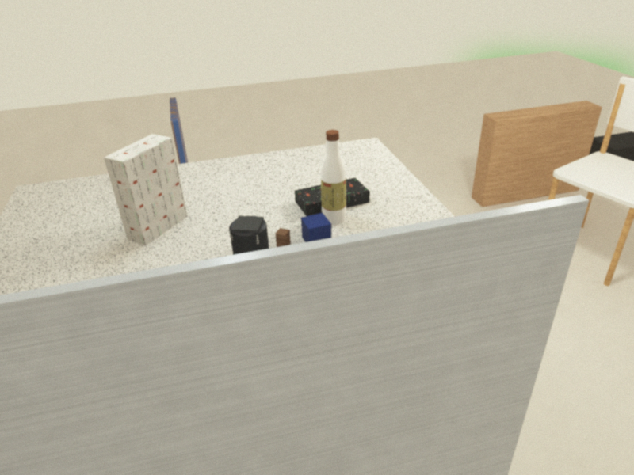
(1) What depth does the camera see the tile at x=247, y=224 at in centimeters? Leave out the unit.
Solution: 97.3
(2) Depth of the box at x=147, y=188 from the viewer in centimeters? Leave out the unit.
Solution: 115.7
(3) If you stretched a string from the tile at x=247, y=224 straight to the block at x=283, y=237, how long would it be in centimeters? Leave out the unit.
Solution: 18.8
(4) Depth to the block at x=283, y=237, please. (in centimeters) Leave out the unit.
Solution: 115.0
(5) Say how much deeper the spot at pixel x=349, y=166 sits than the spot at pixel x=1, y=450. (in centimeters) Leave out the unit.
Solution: 75.0
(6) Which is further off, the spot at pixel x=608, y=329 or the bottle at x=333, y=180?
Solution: spot at pixel x=608, y=329
